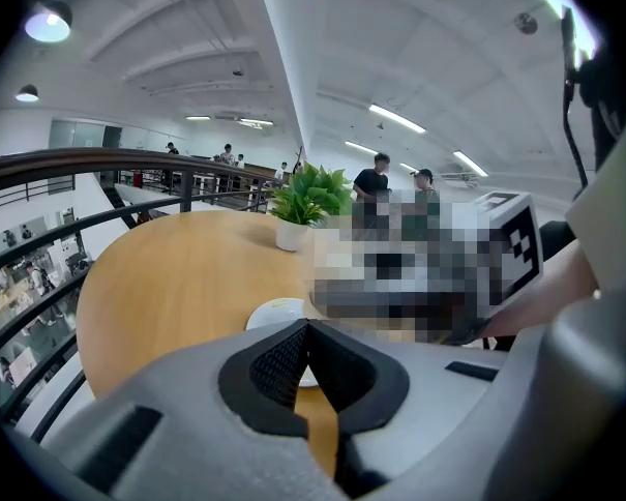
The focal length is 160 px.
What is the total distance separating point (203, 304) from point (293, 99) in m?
2.628

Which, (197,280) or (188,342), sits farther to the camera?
(197,280)

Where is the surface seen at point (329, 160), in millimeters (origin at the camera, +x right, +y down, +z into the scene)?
(609, -3200, 5089)

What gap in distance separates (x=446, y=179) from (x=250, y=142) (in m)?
7.348

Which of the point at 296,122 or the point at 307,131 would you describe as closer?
the point at 296,122

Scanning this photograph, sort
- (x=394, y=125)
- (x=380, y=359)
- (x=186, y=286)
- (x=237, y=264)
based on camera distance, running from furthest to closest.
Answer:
(x=394, y=125)
(x=237, y=264)
(x=186, y=286)
(x=380, y=359)

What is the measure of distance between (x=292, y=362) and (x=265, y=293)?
0.730ft

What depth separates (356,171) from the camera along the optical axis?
5195mm

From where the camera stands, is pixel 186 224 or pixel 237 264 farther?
pixel 186 224

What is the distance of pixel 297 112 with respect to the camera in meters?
2.079

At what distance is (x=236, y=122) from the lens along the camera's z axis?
14.197 ft

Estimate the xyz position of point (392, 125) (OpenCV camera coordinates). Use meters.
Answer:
(2.196, -3.361, 3.279)

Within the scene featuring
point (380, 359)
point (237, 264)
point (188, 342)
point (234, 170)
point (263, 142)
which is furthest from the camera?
point (263, 142)

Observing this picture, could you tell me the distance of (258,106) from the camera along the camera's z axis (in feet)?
11.799

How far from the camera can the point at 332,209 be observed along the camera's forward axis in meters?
0.410

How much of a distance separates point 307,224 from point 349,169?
5655 millimetres

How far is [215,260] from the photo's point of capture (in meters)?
0.330

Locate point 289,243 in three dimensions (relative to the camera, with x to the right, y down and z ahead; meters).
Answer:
(-0.076, -0.021, 0.491)

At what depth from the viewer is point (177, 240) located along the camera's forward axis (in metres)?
0.342

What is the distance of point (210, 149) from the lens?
4.538 m

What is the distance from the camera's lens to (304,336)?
0.096 m

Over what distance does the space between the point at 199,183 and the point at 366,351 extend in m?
4.586
